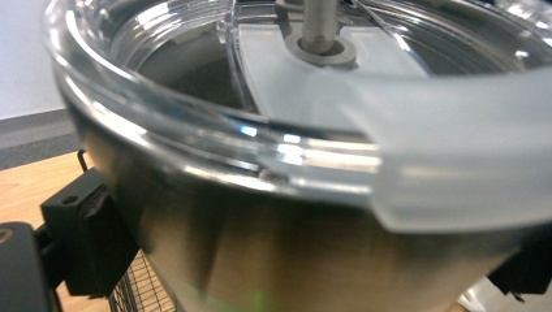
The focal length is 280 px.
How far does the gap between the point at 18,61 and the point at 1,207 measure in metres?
1.47

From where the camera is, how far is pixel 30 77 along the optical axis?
1.41m

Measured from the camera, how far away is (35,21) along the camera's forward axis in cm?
130.5

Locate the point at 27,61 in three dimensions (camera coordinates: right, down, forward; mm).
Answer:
(-1211, -462, 1370)

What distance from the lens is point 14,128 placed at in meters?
1.48

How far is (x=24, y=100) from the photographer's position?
56.81 inches

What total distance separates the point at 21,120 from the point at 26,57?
0.34 meters

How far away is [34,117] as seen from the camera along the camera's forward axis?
150.8cm

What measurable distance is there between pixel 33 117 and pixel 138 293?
174.6 centimetres

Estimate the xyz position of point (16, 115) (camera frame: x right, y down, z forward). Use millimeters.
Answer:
(-1344, -214, 1451)

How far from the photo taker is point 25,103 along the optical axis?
1.45 m

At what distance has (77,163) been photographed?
0.39m

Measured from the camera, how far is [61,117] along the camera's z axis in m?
1.59
